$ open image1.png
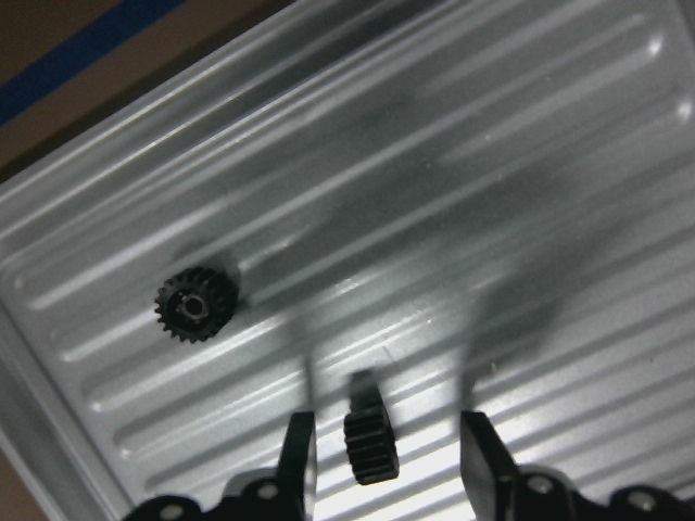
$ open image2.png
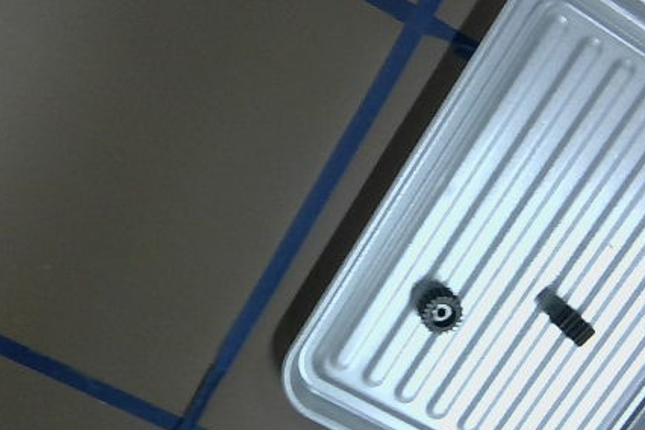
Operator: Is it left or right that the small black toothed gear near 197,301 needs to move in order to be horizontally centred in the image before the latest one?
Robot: right
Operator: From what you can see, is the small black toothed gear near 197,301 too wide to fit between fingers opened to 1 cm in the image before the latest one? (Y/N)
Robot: Y
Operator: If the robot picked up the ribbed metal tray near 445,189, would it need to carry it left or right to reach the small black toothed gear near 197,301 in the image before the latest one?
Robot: left
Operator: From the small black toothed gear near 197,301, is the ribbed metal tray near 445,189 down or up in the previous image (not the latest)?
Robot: up
